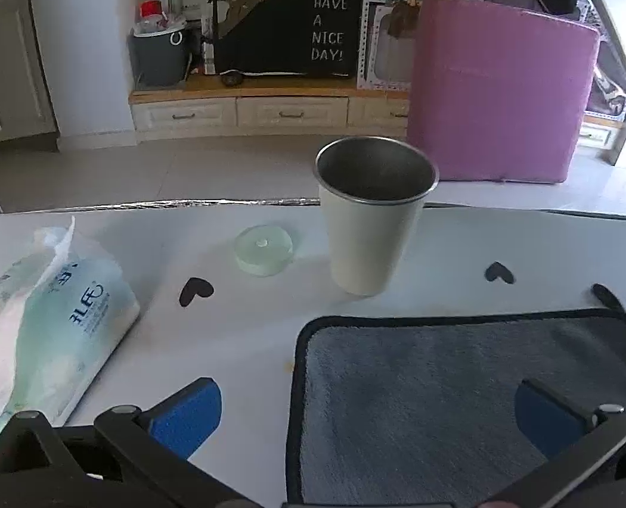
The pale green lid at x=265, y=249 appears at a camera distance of 15 in.
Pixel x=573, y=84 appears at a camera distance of 58 in.
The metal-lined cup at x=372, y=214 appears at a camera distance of 11 in.
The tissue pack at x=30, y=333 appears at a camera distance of 9 in.
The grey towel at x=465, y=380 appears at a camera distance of 11 in.
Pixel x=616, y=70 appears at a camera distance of 64 in.
